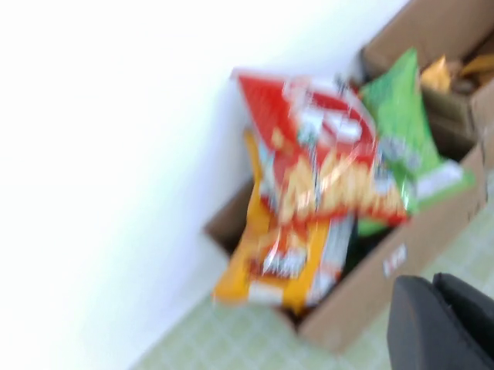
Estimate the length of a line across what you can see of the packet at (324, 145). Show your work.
True size ≈ 12.0 cm
Endpoints: (262, 160), (375, 134)
Size in pixels = √((375 - 262)² + (160 - 134)²) = 116 px
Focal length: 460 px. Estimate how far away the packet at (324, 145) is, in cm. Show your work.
Distance = focal length × true size / size in pixels = 460 × 12.0 / 116 = 47.6 cm
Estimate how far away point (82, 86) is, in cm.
45.0
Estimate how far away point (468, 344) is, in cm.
7.9
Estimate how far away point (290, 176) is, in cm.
46.5
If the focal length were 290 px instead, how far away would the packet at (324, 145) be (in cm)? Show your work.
Distance = focal length × true size / size in pixels = 290 × 12.0 / 116 = 30.0 cm
